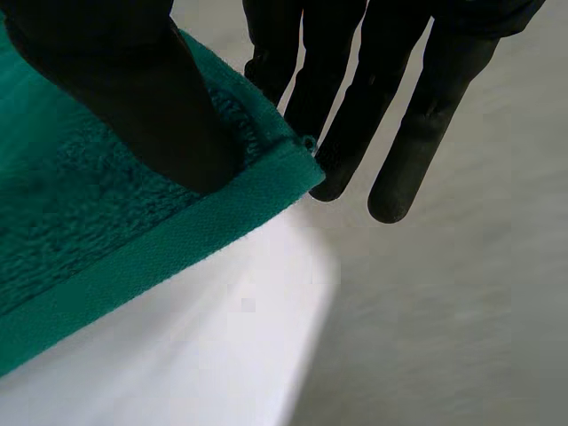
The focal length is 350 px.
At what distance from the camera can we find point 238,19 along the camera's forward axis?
1.899 feet

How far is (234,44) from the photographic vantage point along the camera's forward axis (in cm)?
59.0
